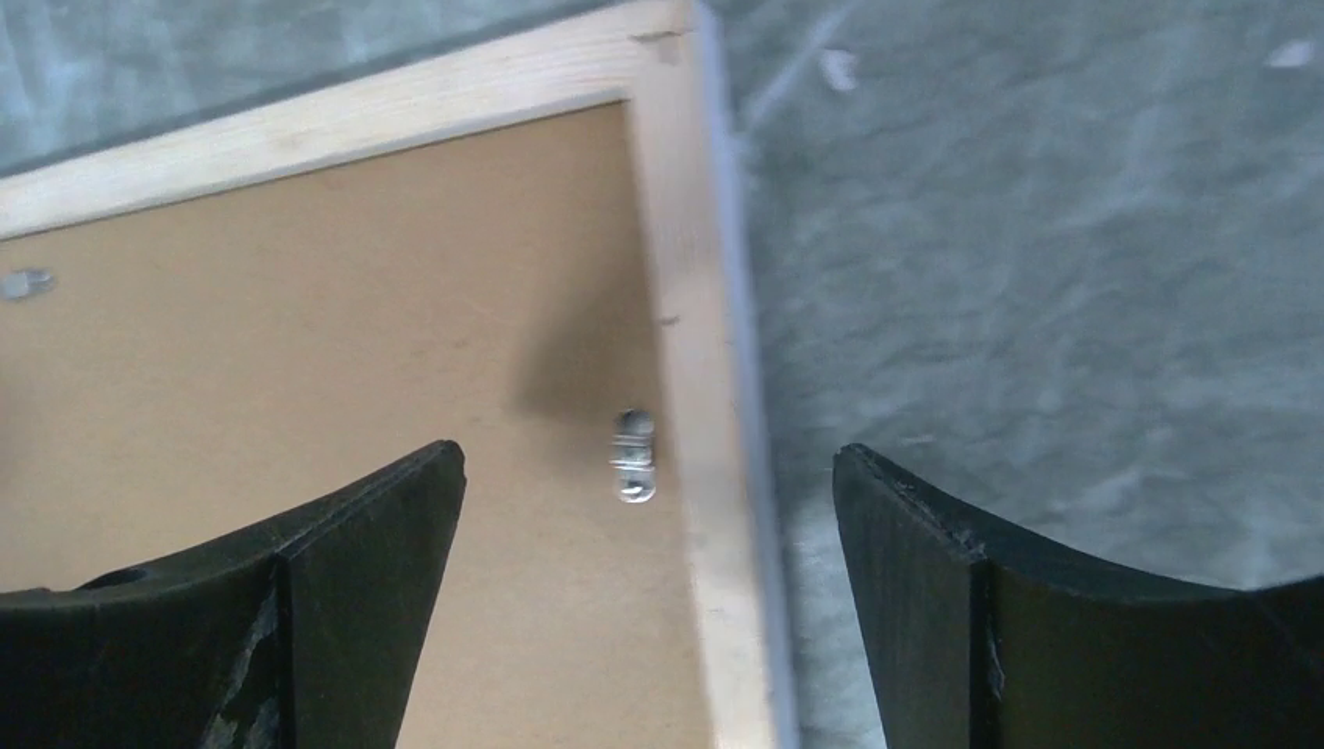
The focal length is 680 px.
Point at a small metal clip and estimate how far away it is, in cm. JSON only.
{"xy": [631, 440], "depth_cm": 17.1}
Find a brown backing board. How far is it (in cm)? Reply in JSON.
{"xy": [300, 323], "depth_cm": 19.8}
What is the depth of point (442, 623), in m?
0.204
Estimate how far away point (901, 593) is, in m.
0.106
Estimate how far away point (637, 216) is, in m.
0.159
